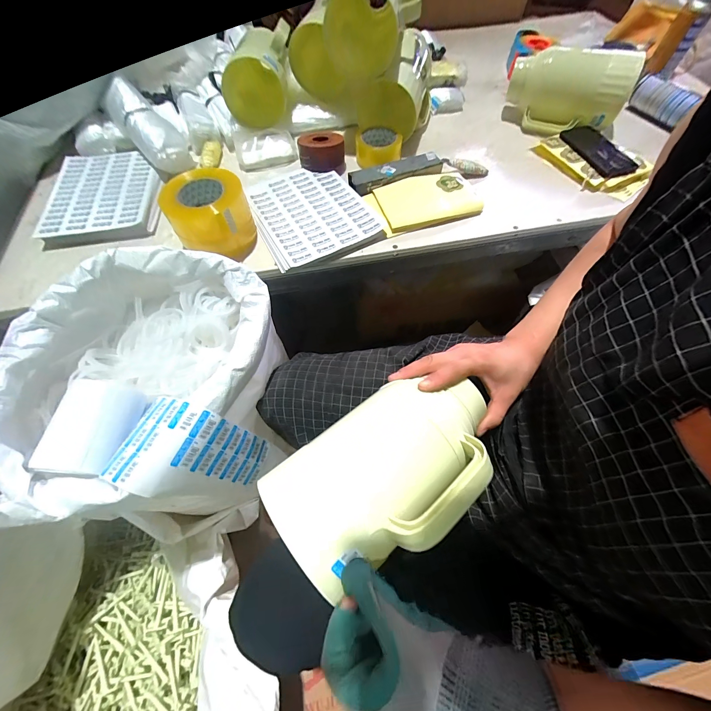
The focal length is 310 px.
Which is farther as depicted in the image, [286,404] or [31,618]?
[31,618]

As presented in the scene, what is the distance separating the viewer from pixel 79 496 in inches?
13.42

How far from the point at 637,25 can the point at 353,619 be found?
4.990 feet

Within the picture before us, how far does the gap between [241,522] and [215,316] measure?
0.406 meters

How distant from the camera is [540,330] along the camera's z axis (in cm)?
38.4

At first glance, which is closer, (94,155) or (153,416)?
(153,416)

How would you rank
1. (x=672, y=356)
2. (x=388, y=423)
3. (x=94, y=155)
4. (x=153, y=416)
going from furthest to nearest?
(x=94, y=155) → (x=153, y=416) → (x=388, y=423) → (x=672, y=356)

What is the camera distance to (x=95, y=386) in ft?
1.368

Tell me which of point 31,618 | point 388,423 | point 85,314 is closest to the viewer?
point 388,423

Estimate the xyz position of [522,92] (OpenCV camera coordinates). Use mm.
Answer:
(383, -604, 708)

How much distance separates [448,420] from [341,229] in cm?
42.3

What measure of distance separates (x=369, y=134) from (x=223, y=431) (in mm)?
680

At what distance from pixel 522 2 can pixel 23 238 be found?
6.005 ft

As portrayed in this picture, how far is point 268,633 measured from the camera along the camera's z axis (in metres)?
0.343

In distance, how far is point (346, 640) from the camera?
0.237 m

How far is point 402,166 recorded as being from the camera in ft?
2.119

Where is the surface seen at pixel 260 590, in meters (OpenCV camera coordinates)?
(-0.112, 0.277, 0.364)

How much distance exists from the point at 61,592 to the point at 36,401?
0.473 metres

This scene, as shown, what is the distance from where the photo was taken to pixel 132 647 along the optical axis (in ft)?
2.055

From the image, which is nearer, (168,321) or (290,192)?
(168,321)

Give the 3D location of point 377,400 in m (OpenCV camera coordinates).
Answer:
(0.026, 0.052, 0.360)

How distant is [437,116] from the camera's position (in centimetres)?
76.7

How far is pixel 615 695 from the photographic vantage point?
22.5 cm
